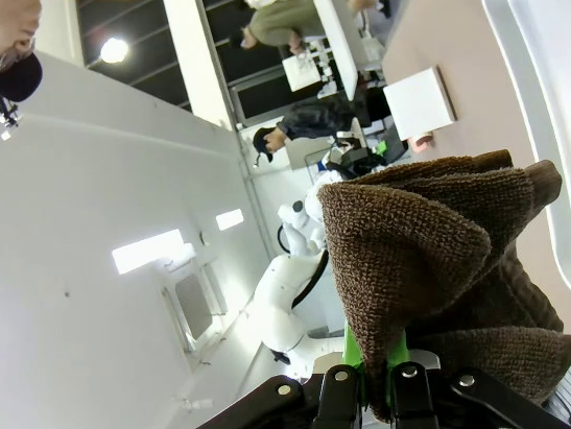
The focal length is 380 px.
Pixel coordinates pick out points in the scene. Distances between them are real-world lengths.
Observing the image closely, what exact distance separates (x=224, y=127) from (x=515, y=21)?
5.929m

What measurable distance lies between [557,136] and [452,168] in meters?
0.293

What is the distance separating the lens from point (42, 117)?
2.004 metres

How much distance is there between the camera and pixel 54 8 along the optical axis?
14.268 ft

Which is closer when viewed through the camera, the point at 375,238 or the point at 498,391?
the point at 498,391

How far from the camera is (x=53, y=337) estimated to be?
65.12 inches

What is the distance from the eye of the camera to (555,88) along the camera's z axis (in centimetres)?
28.8

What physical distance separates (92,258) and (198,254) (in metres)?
1.507

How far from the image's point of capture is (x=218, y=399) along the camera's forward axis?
300.6 cm

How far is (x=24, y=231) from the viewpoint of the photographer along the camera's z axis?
1.684 metres

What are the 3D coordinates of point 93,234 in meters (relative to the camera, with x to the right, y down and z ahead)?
(-1.241, 0.124, 2.251)

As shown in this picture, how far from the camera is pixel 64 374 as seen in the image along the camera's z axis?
63.90 inches

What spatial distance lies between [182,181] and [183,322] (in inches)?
60.41

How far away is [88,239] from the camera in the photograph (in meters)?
2.178

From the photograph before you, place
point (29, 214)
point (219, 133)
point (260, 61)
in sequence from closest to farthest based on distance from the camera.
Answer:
point (29, 214) < point (219, 133) < point (260, 61)

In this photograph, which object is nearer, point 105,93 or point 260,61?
point 105,93

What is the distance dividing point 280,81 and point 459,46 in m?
6.362

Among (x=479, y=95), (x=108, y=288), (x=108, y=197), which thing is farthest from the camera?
(x=108, y=197)

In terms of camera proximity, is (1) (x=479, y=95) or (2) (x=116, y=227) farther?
(2) (x=116, y=227)

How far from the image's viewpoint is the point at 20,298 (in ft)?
5.006

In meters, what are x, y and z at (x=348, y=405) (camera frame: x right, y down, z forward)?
(0.015, 0.047, 0.086)

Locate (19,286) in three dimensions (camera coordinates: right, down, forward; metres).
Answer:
(-1.321, 0.348, 1.543)

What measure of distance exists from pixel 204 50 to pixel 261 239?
11.266 feet
